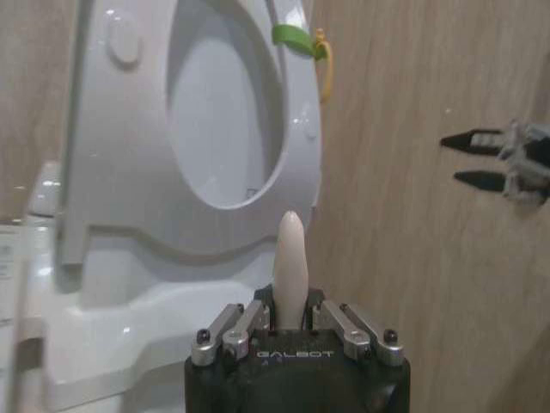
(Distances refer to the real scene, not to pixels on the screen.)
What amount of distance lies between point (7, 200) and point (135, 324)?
0.40 meters

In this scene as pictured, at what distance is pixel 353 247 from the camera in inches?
30.72

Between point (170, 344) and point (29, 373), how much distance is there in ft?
0.50

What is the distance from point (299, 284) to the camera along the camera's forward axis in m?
0.17

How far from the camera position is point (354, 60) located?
0.78m

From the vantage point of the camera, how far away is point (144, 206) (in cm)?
34.6

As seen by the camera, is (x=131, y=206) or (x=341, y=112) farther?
(x=341, y=112)

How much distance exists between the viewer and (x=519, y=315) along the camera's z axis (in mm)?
513

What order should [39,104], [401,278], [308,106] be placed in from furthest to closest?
[401,278]
[39,104]
[308,106]

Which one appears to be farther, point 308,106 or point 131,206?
point 308,106

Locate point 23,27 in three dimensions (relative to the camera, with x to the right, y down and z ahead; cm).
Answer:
(-48.7, -26.4, 53.0)

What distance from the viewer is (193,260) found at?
43.6 centimetres

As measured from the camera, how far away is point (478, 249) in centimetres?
56.4

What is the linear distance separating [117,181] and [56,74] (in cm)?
41.1

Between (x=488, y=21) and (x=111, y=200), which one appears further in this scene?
(x=488, y=21)

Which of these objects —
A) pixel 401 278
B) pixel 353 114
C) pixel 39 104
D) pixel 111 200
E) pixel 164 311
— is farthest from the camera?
pixel 353 114

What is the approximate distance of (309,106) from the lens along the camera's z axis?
1.584 ft

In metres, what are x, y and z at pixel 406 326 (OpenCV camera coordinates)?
(0.309, 0.208, 0.663)

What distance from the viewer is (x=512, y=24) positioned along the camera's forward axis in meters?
0.54

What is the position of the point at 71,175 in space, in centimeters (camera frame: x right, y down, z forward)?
(-21.8, -2.8, 29.1)

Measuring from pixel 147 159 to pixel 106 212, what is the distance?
6.7cm

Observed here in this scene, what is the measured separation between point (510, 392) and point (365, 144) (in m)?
0.50

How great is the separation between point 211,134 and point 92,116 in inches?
7.92
